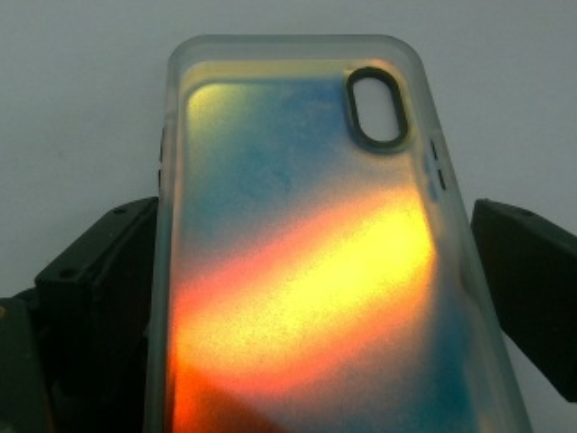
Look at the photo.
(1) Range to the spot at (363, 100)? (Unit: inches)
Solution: 3.8
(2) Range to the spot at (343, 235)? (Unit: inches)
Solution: 3.3
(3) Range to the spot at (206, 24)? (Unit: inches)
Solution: 5.2
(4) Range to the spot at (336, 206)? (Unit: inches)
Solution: 3.4
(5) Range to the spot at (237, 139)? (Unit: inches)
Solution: 3.6
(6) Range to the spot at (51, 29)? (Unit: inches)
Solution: 5.1
